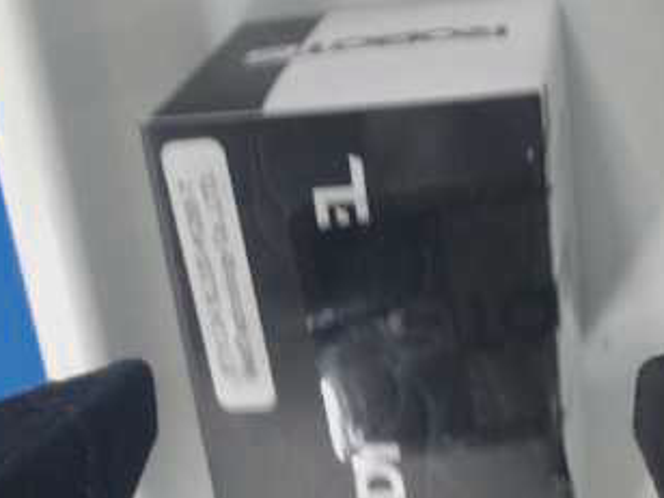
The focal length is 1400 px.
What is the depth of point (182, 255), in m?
0.166
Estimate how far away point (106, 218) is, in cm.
19.1
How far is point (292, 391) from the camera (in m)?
0.171
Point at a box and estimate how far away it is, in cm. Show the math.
Position in the image: (374, 268)
Edge pixels: (170, 279), (560, 264)
Size in the image = √((560 − 170)² + (279 − 264)²) = 390 px
True size ≈ 4.6 cm
Distance from the camera = focal length × true size / size in the image = 1400 × 4.6 / 390 = 16.5 cm
